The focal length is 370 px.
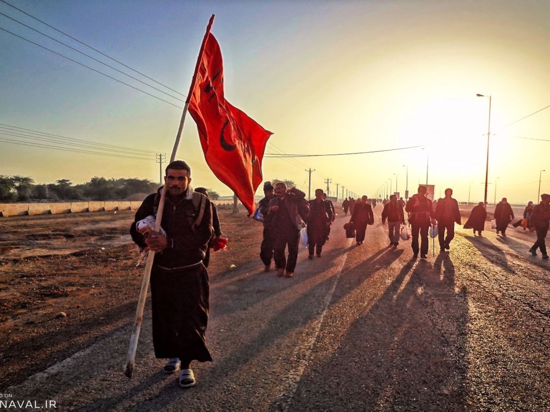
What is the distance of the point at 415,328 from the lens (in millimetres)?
4501

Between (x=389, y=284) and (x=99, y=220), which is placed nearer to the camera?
(x=389, y=284)

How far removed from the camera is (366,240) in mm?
15606

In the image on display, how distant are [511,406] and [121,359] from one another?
3.46 m

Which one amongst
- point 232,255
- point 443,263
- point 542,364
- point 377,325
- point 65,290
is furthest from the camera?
point 232,255

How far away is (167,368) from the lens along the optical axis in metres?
3.43

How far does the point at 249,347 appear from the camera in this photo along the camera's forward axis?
3.94 metres

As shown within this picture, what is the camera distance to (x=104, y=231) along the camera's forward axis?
20426 mm

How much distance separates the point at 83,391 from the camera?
302 cm

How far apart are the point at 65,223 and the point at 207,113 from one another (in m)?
24.2

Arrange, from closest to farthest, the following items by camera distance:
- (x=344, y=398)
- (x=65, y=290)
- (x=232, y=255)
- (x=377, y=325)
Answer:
(x=344, y=398) < (x=377, y=325) < (x=65, y=290) < (x=232, y=255)

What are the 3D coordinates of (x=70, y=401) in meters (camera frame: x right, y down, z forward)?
(-1.59, 1.53, 2.87)

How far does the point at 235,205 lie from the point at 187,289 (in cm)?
4462

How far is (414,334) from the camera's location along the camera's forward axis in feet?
14.1

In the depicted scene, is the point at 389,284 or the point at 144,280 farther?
the point at 389,284

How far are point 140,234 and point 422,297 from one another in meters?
4.67

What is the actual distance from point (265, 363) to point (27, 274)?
7.58 metres

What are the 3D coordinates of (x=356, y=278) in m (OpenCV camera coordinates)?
(1.68, 1.50, 7.45)

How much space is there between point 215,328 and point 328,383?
6.06ft

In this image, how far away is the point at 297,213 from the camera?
326 inches

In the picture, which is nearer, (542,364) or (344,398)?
(344,398)

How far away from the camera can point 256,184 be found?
5.09 metres

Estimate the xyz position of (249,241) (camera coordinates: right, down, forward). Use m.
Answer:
(-1.15, 1.61, 16.39)
